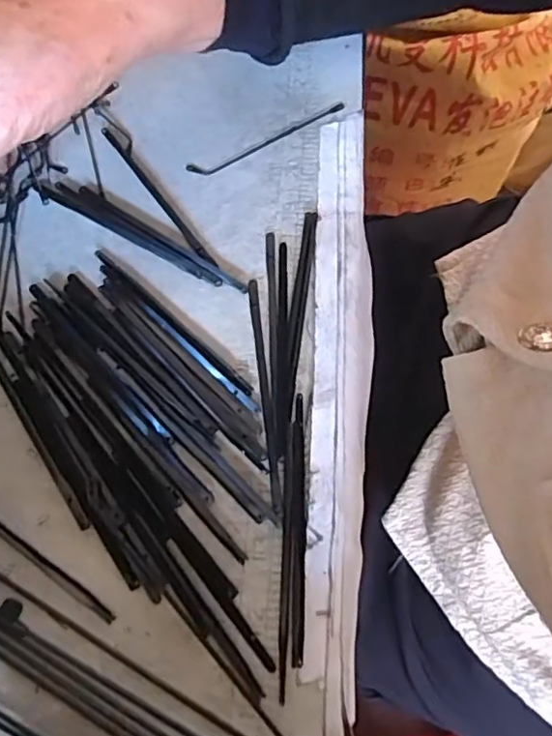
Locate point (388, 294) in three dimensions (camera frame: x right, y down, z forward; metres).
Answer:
(0.077, -0.053, 0.424)

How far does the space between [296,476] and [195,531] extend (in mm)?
45

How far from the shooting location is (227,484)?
0.25m

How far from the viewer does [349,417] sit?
259mm

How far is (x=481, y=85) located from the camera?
1.905 feet

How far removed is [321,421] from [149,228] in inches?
4.83

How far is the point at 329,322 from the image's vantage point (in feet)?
0.88

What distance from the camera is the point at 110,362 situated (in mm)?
264

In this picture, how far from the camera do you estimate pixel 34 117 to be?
214mm

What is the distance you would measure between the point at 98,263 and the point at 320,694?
0.650ft

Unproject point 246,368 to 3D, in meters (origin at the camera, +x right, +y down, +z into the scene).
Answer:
(-0.014, -0.001, 0.267)

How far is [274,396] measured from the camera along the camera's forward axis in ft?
0.86

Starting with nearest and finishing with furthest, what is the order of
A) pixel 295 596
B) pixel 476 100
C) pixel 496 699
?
pixel 295 596 → pixel 496 699 → pixel 476 100

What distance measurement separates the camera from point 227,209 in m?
0.29

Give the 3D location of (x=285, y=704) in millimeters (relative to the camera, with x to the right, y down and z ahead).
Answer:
(3, 118, 234)

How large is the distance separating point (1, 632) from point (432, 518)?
218 mm

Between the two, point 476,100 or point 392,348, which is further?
point 476,100

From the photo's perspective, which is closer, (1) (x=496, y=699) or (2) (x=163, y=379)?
(2) (x=163, y=379)

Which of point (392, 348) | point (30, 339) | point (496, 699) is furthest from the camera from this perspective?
point (392, 348)

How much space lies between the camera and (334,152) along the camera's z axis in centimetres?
29.6

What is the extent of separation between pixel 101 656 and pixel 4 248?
7.17 inches

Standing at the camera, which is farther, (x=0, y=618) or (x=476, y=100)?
(x=476, y=100)

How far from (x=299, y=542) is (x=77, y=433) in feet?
0.33
